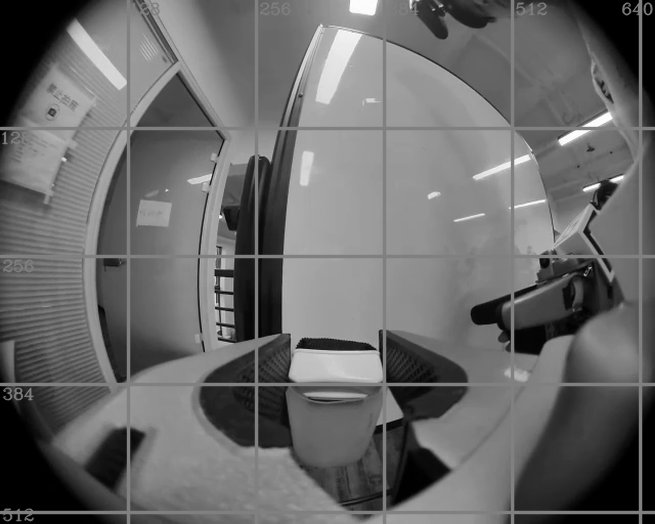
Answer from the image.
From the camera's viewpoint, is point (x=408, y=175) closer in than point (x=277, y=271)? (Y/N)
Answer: N
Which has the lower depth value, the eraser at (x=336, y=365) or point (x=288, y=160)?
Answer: Going with the eraser at (x=336, y=365).
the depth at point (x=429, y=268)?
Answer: Roughly 0.157 m.
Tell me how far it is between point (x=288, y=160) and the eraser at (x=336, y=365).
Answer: Approximately 0.169 m.
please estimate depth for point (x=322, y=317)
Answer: Estimated at 0.134 m.
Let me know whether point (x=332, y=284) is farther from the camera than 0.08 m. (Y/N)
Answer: Y
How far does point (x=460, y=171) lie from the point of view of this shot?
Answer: That's 0.173 m.
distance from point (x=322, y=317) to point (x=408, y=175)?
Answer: Estimated: 0.183 m.
